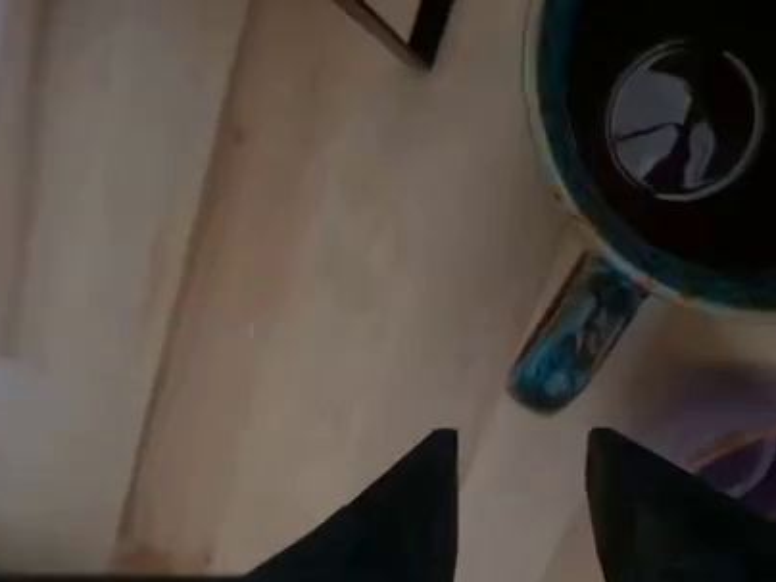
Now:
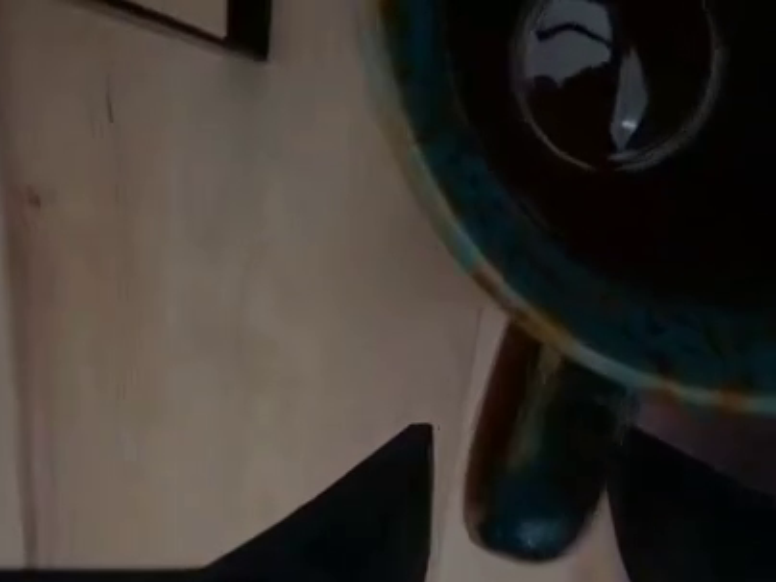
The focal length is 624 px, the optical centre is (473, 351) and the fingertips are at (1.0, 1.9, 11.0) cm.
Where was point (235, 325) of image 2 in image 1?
[358, 258]
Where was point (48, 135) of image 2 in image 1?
[264, 93]
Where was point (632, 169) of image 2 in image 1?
[685, 199]
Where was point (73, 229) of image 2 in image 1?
[260, 162]
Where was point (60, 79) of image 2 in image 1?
[285, 56]
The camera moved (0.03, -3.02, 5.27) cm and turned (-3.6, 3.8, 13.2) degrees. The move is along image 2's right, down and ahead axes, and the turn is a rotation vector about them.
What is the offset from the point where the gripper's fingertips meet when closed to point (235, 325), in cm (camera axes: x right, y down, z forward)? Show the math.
Match in image 1: (358, 258)
Lens distortion: small
Without the rotation = (358, 258) rotated by (3.6, -3.8, -13.2) degrees = (290, 250)
Shift in y = 250 - 325 = -75 px
Pixels from centre = 250 - 351 = -101 px
Depth = (focal length * move down - pixels from centre * move ahead) / shift = (624 * (-3.02) - (-101) * 5.27) / (-75) = (-1884.48 - (-532.27)) / (-75) = -1352.21 / (-75) = 18.0 cm
Right of the camera = (x - centre x) * depth / focal length = (235 - 473) * 18.0 / 624 = -6.9 cm
Down from the camera = (y - centre y) * depth / focal length = (325 - 351) * 18.0 / 624 = -0.8 cm
Offset = (right, down, depth) - fingertips = (-6.9, -0.8, 18.0) - (1.0, 1.9, 11.0) = (-7.9, -2.7, 7.0) cm
Would closing now pinch that exact spot? no
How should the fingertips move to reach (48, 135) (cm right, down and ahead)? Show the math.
Match in image 1: (264, 93)
Lens distortion: small
Without the rotation = (264, 93) rotated by (3.6, -3.8, -13.2) degrees = (149, 101)
Shift in x = 149 - 48 = 101 px
Pixels from centre = 149 - 473 = -324 px
Depth = (focal length * move right - pixels from centre * move ahead) / shift = (624 * 0.03 - (-324) * 5.27) / 101 = (18.72 - (-1707.48)) / 101 = 1726.2 / 101 = 17.1 cm
Right of the camera: about -11.8 cm
Down from the camera: about -6.0 cm
Offset = (right, down, depth) - fingertips = (-11.8, -6.0, 17.1) - (1.0, 1.9, 11.0) = (-12.8, -7.9, 6.1) cm
Would closing now pinch that exact spot? no
